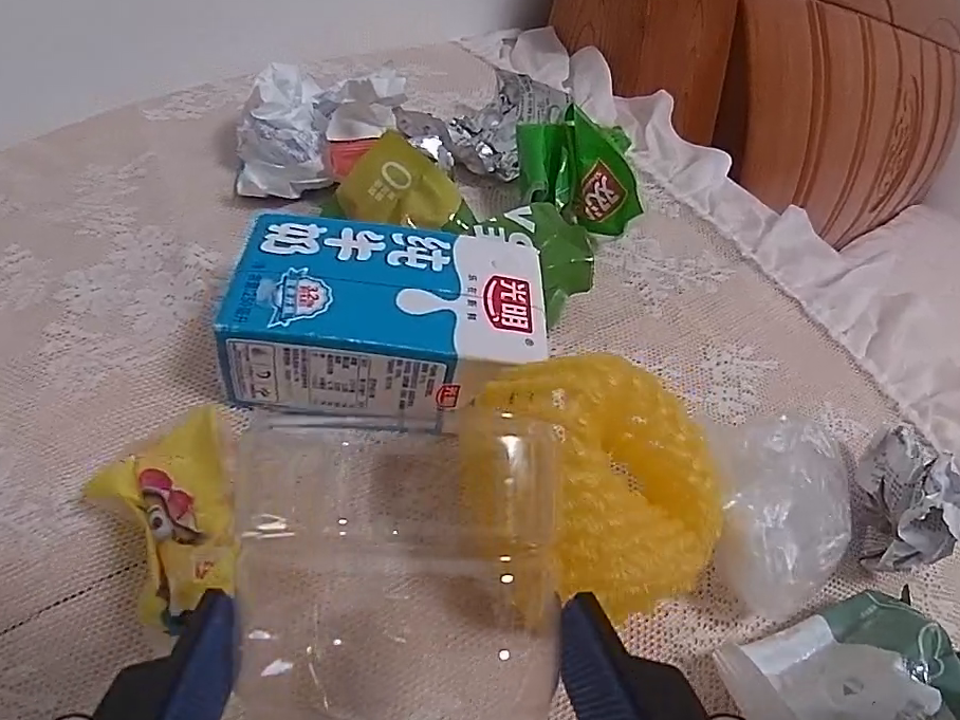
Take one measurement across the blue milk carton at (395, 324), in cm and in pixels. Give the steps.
Real size ≈ 10.4 cm
Endpoints: (218, 308), (547, 339)
Size in pixels = √((547 - 218)² + (339 - 308)²) = 330 px
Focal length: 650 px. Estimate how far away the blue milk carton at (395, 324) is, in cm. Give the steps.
Depth = focal length · real size / size in pixels = 650 · 10.4 / 330 = 20.5 cm
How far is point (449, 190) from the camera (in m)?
0.25
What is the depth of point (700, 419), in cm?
24.3
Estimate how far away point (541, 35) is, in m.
0.43
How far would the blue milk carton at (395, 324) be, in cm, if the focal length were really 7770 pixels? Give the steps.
Depth = focal length · real size / size in pixels = 7770 · 10.4 / 330 = 244.9 cm
